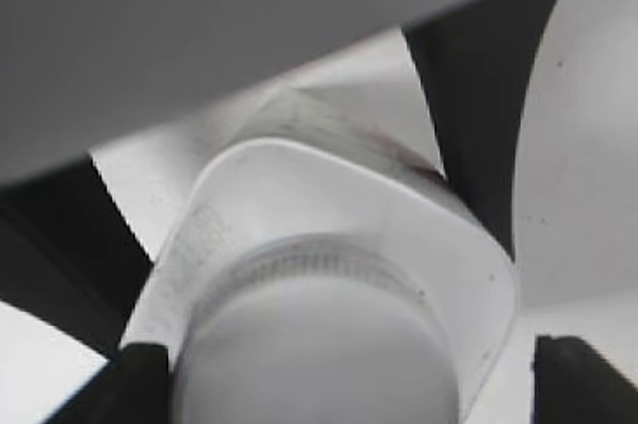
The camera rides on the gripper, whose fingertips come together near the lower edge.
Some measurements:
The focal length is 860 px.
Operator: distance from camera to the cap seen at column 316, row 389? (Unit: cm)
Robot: 11
